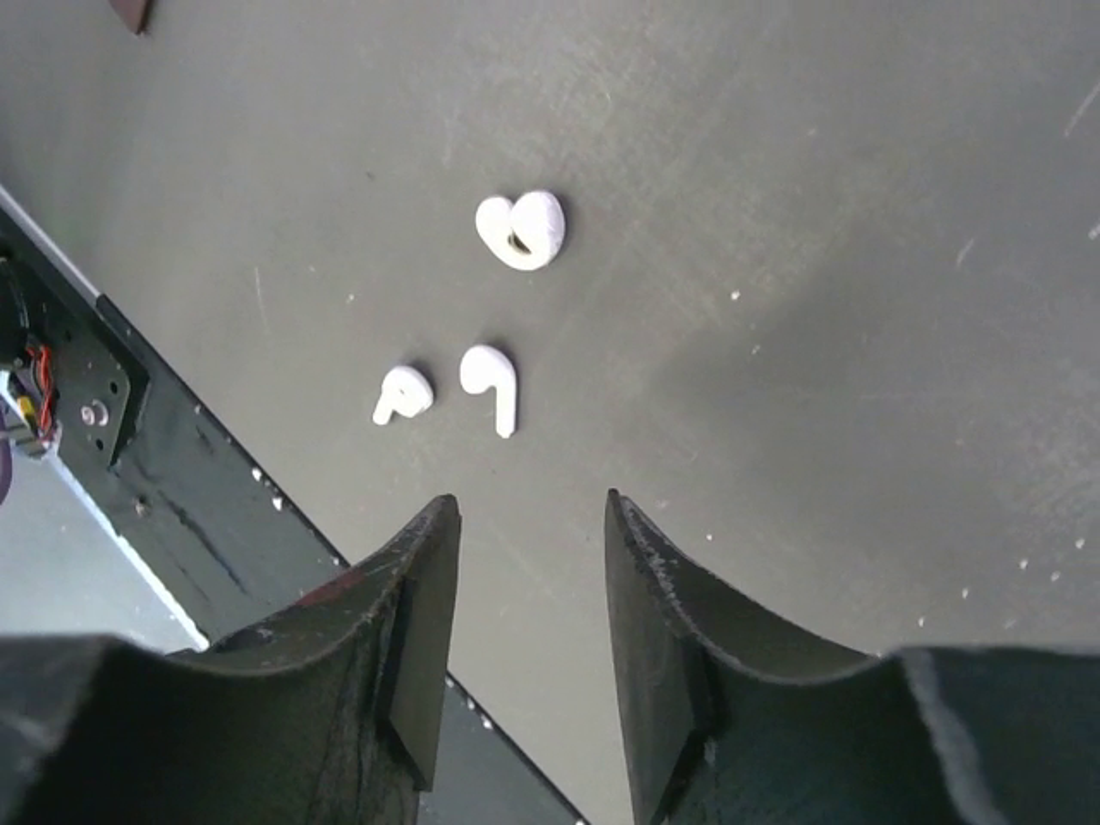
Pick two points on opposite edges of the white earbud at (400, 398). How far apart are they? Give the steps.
Real span: about 1.7 cm
Opposite edges: (392, 370), (406, 416)
Span in the image = sqrt((406 - 392)^2 + (416 - 370)^2) = 48 px
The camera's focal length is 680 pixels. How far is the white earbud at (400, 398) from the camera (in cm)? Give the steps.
Distance = focal length * real span / span in the image = 680 * 1.7 / 48 = 24.1 cm
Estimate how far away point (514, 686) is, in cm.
26.2
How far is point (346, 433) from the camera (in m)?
0.271
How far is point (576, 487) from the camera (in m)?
0.224
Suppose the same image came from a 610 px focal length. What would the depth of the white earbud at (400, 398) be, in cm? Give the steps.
Distance = focal length * real span / span in the image = 610 * 1.7 / 48 = 21.6 cm
